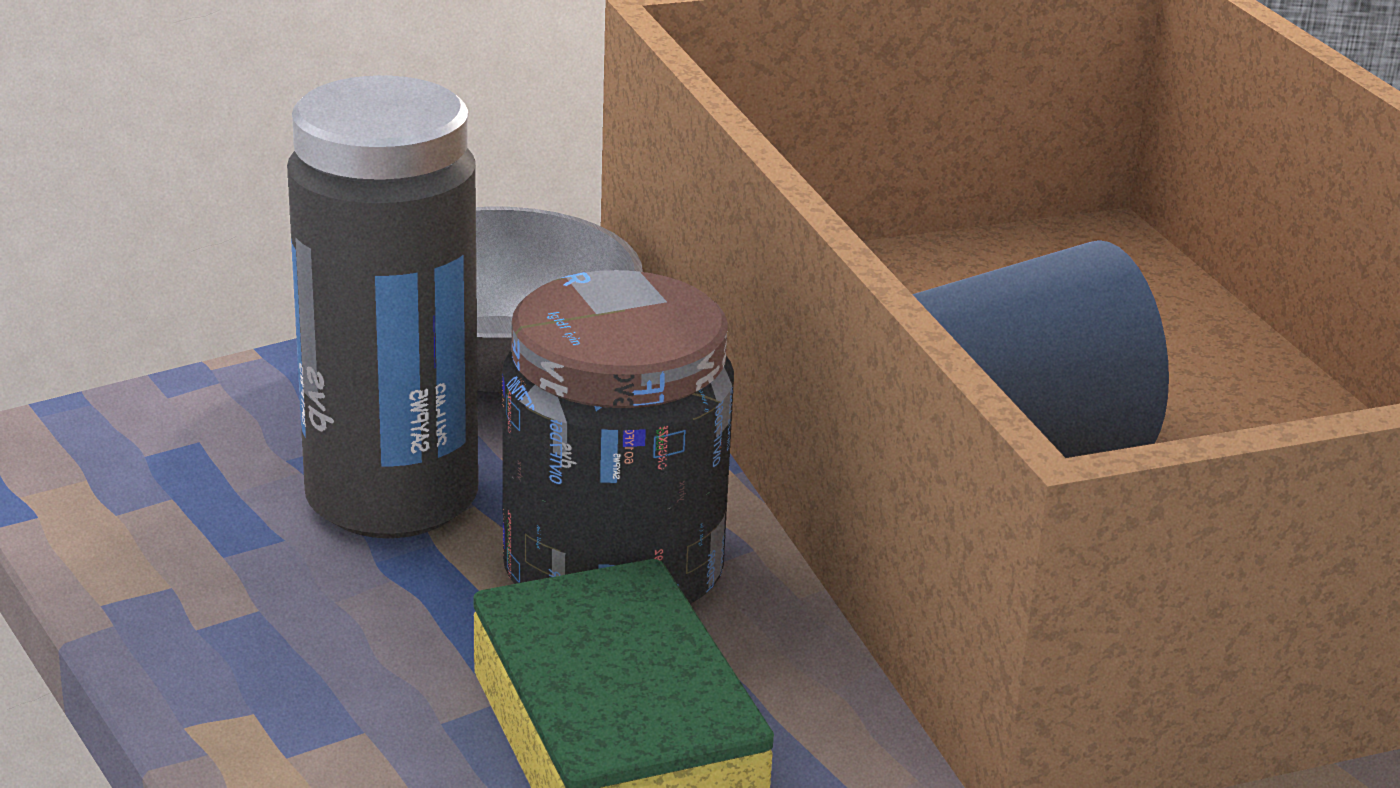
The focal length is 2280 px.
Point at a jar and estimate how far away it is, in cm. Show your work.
Location: (616, 429)
Endpoints: (607, 566), (623, 270)
Span in the image = sqrt((623 - 607)^2 + (566 - 270)^2) = 296 px
Actual span: about 9.8 cm
Distance = focal length * actual span / span in the image = 2280 * 9.8 / 296 = 75.5 cm
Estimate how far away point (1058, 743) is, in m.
0.651
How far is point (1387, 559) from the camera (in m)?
0.661
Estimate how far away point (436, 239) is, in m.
0.728
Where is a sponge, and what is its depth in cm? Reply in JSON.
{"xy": [615, 684], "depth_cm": 66.5}
